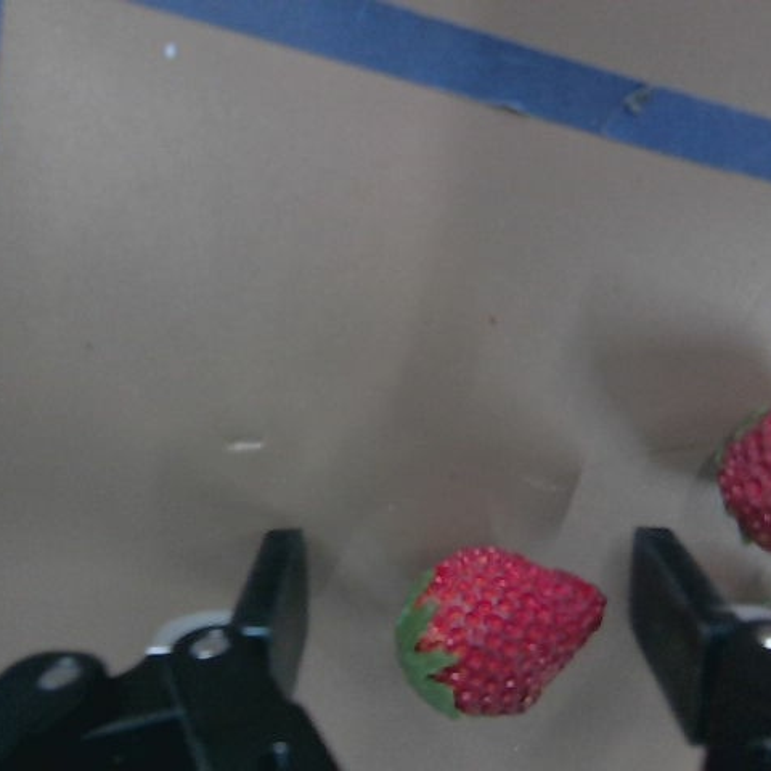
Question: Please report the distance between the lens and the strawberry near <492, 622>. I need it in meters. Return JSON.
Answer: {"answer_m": 0.136}

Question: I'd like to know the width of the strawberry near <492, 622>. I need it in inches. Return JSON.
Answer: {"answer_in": 1.2}

